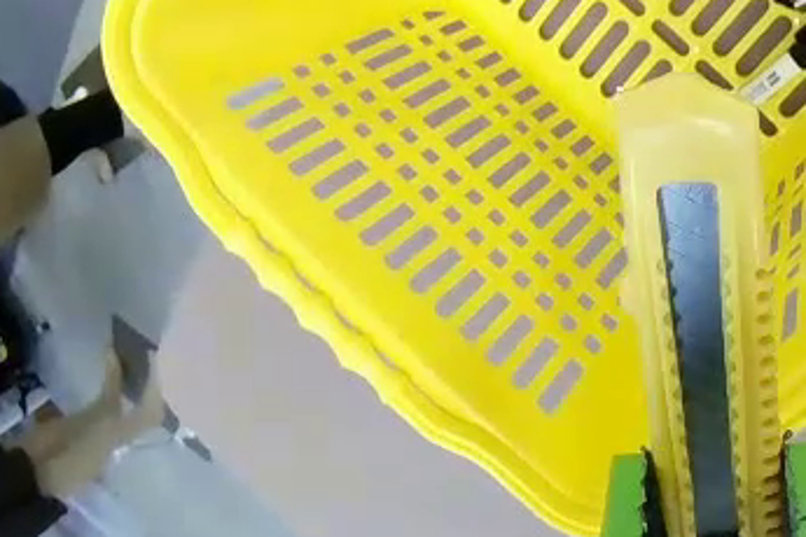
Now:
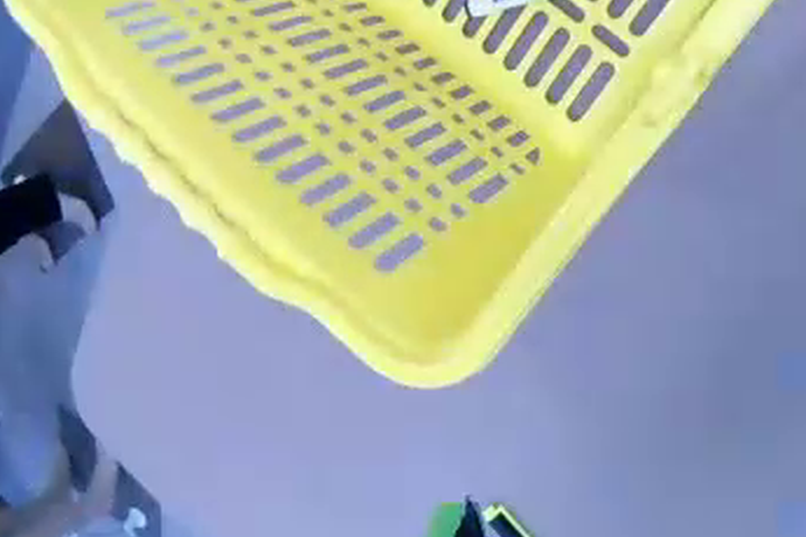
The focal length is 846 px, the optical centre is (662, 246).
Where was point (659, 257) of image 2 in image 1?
hidden
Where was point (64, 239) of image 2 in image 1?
[125, 153]
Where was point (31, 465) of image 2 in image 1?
[82, 372]
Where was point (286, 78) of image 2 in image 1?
[430, 168]
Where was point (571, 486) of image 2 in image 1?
hidden
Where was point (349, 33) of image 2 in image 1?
[486, 97]
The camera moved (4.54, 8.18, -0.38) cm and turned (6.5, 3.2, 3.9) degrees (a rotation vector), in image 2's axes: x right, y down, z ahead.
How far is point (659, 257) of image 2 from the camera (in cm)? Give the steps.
Same point in image 1: hidden, so can't triangulate
Depth ≈ 43.2 cm
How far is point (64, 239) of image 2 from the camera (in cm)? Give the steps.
Same point in image 1: (125, 153)
Lens distortion: too large to triangulate
Depth ≈ 162.5 cm
